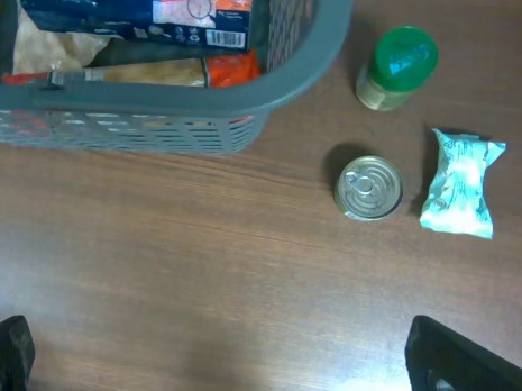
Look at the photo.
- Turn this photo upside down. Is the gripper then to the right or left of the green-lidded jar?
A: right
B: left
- A
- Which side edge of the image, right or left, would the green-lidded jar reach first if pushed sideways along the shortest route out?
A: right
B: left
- A
